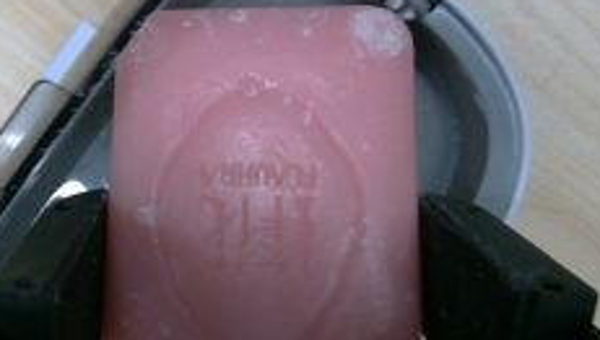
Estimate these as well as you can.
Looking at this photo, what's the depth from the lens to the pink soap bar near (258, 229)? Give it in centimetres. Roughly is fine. 8 centimetres
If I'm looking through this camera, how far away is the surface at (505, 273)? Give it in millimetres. 77 millimetres
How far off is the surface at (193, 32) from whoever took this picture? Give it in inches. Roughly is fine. 3 inches
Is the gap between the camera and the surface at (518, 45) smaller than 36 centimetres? yep
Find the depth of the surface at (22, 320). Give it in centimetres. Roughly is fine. 6 centimetres
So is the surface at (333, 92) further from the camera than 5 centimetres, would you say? yep
